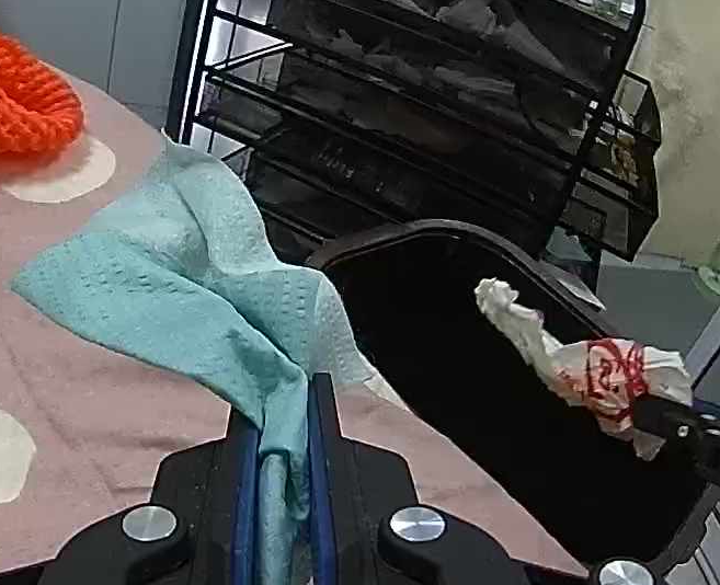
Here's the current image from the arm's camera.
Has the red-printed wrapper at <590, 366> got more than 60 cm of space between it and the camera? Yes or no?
no

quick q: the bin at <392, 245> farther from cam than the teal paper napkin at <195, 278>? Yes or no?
yes

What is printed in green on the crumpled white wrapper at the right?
The printing is red, not green

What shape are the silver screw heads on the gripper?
Round

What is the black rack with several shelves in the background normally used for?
It is used for storing and organizing items.

